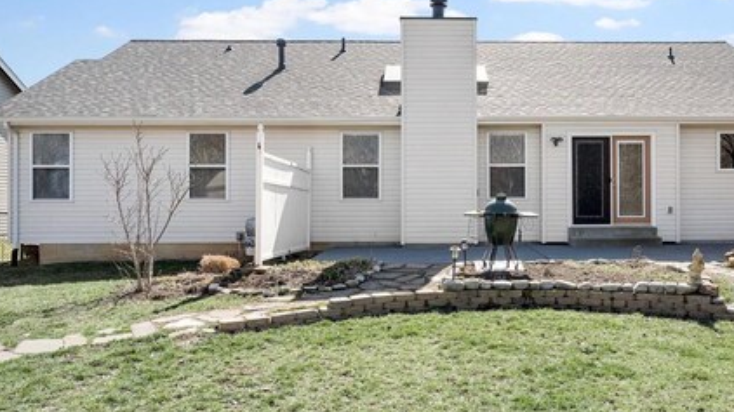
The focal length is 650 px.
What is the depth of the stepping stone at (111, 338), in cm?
600.8
